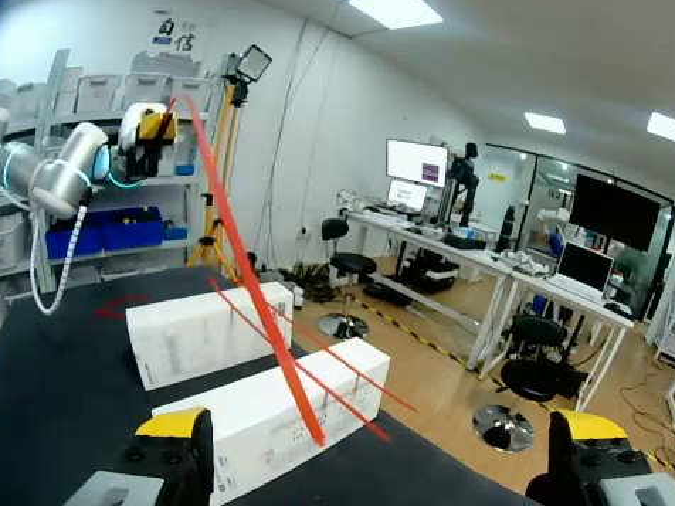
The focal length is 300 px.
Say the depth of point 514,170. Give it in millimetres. Roughly 4850 millimetres.
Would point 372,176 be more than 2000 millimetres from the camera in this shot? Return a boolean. True
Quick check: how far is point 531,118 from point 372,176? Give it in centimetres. Roughly 267.1 centimetres.
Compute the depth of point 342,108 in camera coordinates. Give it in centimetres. Roughly 302.6 centimetres.
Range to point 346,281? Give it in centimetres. Roughly 297.1 centimetres.
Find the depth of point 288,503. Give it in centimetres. Roughly 23.2 centimetres.
